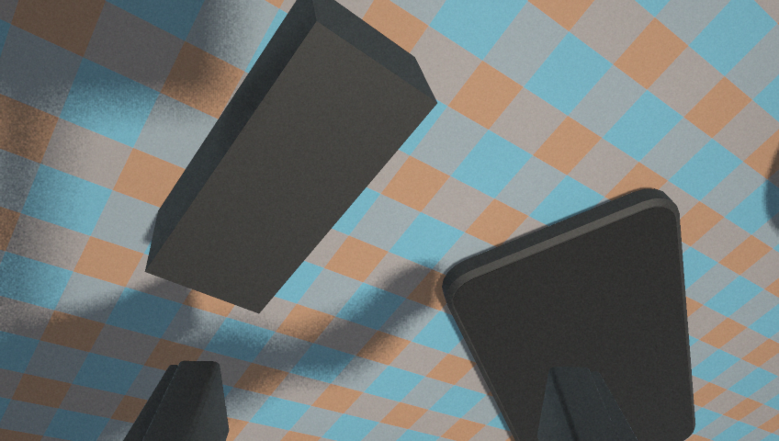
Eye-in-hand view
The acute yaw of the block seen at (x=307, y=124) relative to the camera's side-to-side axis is 52°.
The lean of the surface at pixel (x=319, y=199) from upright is 90°.
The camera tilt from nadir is 40°.
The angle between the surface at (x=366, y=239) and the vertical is 90°.
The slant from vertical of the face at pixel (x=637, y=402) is 90°.
